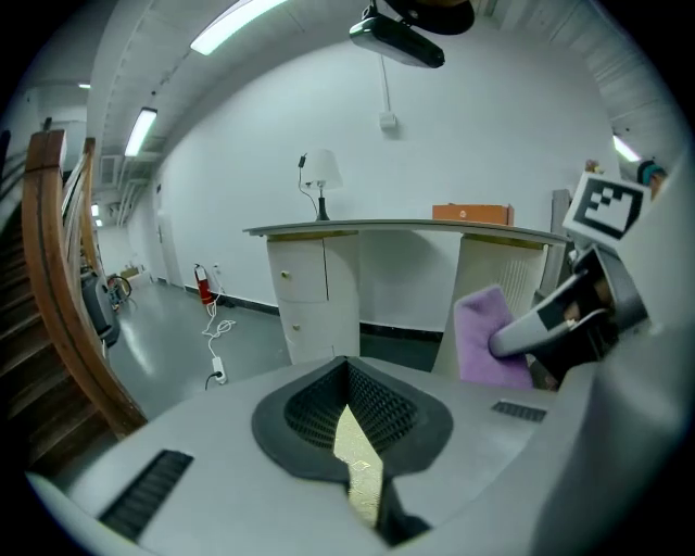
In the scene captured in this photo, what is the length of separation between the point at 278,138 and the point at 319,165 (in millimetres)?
569

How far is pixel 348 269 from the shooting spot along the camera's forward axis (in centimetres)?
60.0

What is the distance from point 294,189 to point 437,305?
43.43 inches

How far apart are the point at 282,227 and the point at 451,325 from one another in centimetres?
65.3

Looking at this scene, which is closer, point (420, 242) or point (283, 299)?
point (283, 299)

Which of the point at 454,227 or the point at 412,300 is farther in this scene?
the point at 412,300

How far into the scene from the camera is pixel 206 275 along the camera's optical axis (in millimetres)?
1535

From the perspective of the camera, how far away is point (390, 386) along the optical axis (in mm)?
70

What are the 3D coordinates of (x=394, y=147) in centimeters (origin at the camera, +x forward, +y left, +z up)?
(68.8, -25.3, 66.3)

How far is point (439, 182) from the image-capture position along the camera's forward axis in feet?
2.231

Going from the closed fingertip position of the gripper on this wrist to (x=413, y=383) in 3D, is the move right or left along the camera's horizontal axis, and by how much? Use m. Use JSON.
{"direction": "right", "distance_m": 0.026}

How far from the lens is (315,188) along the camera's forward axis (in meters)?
0.756

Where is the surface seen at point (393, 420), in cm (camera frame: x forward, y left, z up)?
(6.3, -2.3, -6.9)

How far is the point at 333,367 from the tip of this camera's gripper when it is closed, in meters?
0.024

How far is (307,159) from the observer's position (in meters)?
0.649

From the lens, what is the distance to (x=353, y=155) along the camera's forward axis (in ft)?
2.500

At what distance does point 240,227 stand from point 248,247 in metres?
0.173

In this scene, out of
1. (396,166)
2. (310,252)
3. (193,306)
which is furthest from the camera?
(193,306)

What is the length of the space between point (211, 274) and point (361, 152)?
71.59 inches

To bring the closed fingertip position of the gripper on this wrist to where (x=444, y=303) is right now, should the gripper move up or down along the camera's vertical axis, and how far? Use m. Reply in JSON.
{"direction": "down", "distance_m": 0.098}

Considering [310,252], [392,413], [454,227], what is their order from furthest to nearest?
[310,252], [454,227], [392,413]

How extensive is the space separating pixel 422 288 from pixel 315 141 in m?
1.055

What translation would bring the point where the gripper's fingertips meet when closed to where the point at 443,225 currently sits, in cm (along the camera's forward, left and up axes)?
(22.9, -22.1, 17.5)

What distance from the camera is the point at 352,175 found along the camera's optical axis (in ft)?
2.618

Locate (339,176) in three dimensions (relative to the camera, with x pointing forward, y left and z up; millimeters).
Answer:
(705, 27, 478)

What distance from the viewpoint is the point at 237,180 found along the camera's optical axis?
104.0 centimetres

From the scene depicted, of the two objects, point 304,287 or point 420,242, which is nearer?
point 304,287
